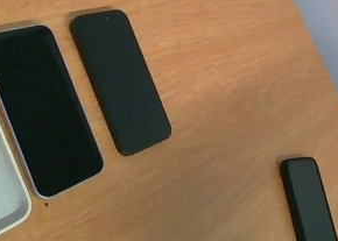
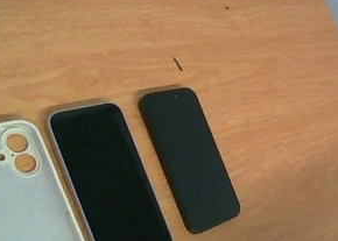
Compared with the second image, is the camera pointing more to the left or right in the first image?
right
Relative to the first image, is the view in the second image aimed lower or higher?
higher
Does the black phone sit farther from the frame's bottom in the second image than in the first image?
no
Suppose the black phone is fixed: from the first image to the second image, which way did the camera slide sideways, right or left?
left
